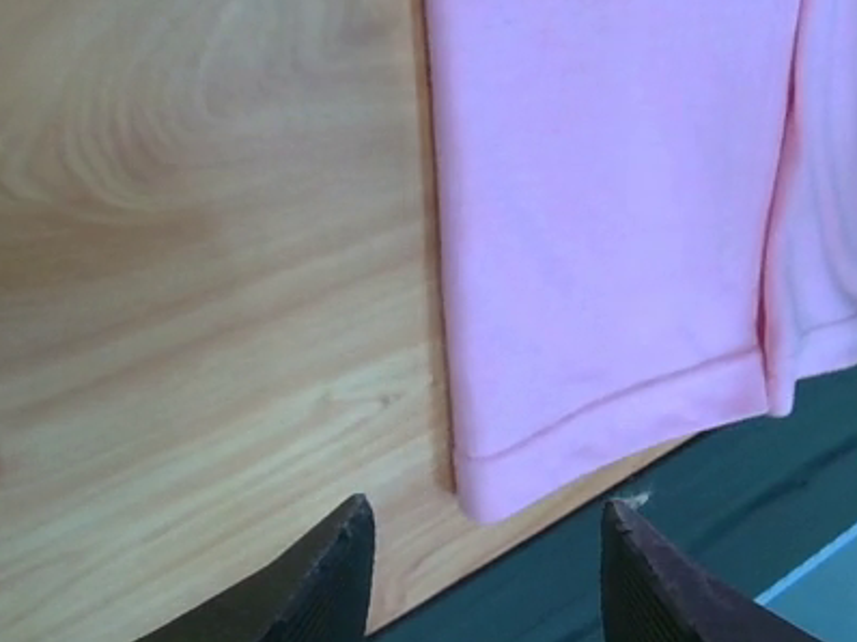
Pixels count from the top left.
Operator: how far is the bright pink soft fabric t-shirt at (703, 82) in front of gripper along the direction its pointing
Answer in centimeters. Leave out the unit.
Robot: 14.2
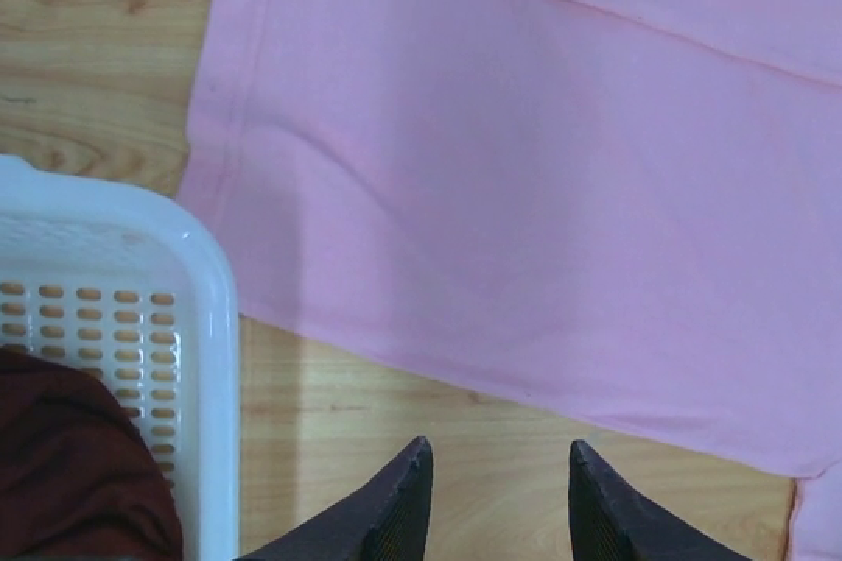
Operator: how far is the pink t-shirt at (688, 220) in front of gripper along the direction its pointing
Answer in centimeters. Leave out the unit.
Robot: 20.7
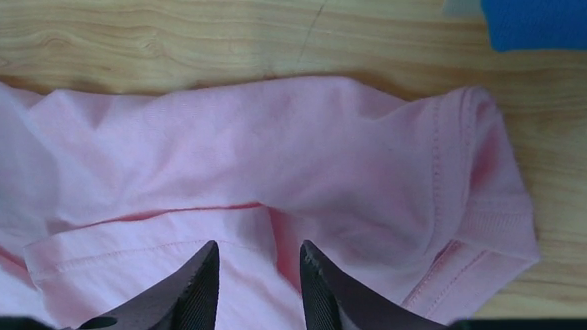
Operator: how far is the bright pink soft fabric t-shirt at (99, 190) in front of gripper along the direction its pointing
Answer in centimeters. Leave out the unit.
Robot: 5.3
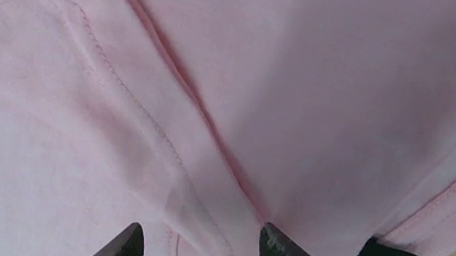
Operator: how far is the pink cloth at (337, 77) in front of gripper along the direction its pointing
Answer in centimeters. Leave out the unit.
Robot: 2.8
